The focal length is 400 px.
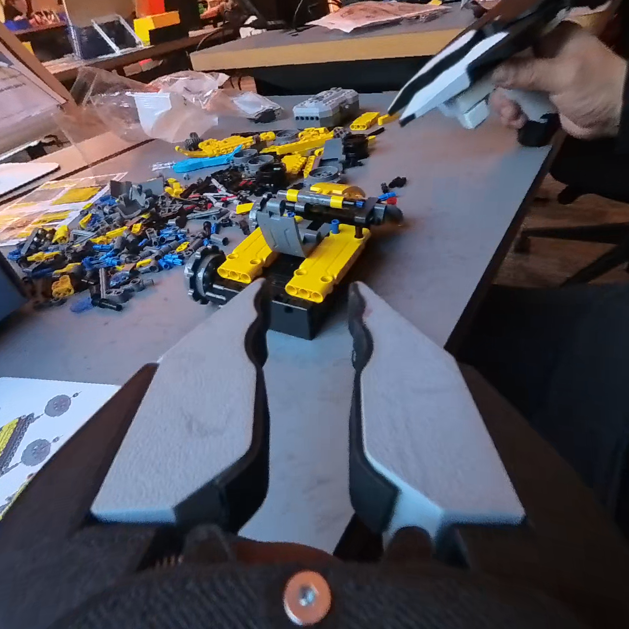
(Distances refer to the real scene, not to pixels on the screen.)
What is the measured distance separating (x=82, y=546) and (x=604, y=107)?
0.466 metres

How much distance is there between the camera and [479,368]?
0.352 metres

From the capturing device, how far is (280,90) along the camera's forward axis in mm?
836

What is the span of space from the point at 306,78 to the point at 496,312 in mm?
628

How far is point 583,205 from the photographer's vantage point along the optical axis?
1.536m

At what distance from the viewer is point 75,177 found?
556 millimetres

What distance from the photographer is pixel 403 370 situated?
92mm

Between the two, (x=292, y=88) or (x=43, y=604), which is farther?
(x=292, y=88)

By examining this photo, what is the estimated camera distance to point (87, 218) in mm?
410

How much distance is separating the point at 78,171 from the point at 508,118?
1.884 ft

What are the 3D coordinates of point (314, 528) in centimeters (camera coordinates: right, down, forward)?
(0.0, 8.2, 14.9)

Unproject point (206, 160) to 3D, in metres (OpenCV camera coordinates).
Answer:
(-0.135, -0.194, 0.502)

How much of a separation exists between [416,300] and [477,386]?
16.2cm

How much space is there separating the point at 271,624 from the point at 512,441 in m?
0.053

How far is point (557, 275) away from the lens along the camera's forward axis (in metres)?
1.250

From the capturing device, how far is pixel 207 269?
251mm

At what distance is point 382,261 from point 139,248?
0.209 m

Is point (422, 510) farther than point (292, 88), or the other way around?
point (292, 88)

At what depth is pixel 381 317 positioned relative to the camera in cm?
11.0

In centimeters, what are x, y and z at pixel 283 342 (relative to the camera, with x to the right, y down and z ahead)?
(-1.8, 1.7, 23.2)
